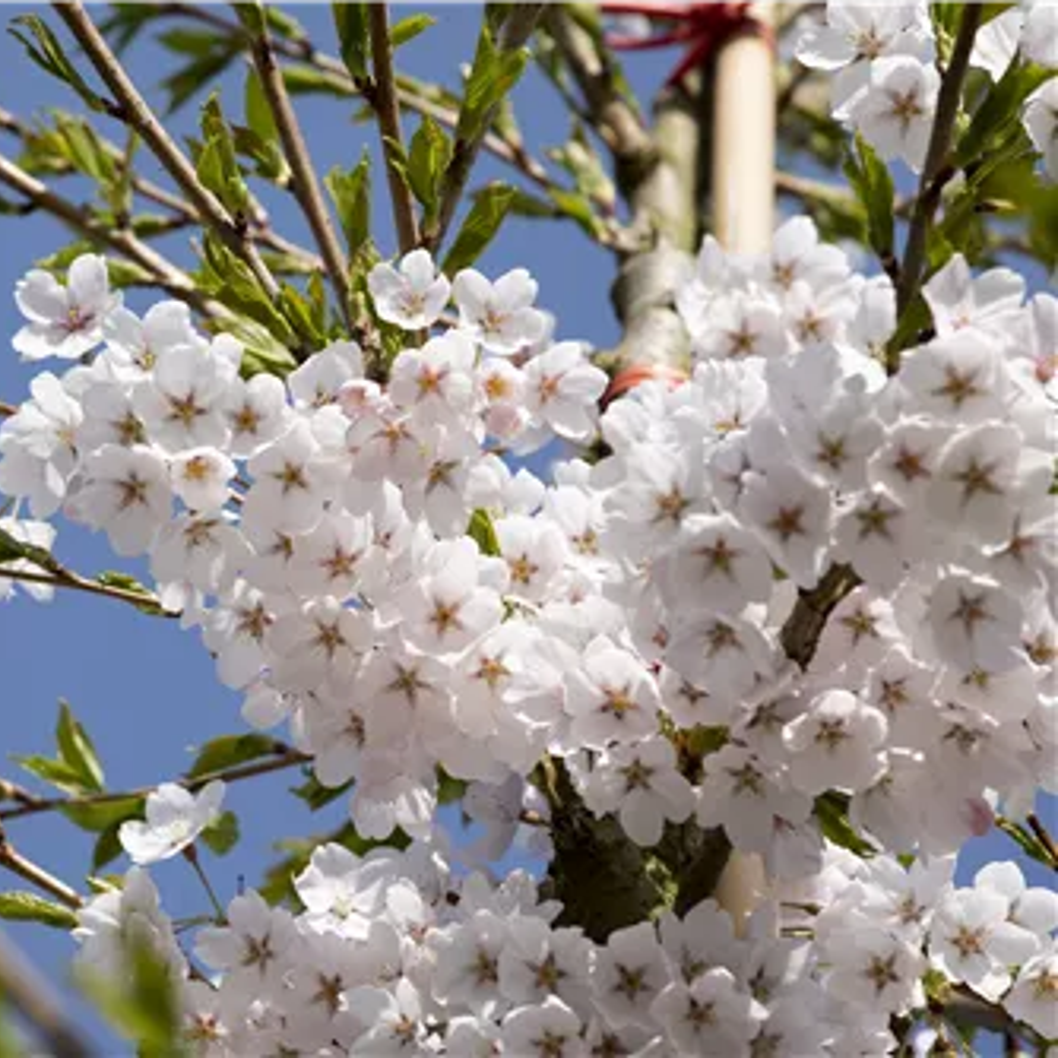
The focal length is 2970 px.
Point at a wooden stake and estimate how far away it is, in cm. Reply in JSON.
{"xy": [745, 140], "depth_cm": 123.8}
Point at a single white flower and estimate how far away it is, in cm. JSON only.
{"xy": [172, 822], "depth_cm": 89.4}
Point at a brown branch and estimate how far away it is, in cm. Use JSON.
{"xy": [30, 185], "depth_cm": 108.7}
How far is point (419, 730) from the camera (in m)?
0.806
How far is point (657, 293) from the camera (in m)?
1.171
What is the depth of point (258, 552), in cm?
79.2
